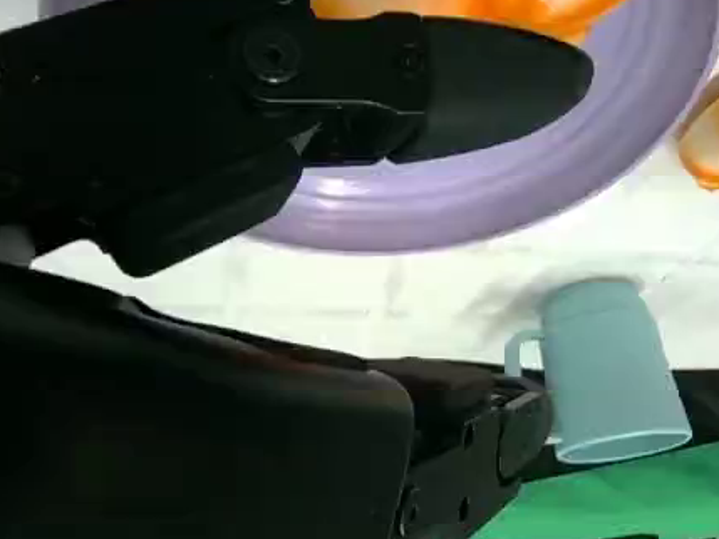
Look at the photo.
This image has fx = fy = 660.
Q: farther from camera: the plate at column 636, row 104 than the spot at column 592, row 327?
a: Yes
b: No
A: b
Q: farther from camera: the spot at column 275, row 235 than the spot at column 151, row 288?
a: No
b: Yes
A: a
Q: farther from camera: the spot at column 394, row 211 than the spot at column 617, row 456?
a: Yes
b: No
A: b
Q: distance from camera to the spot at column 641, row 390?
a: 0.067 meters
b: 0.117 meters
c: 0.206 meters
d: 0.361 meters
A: d
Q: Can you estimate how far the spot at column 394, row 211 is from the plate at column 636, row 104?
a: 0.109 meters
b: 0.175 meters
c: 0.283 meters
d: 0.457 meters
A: a
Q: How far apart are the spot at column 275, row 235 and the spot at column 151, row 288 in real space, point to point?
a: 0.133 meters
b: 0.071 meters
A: a
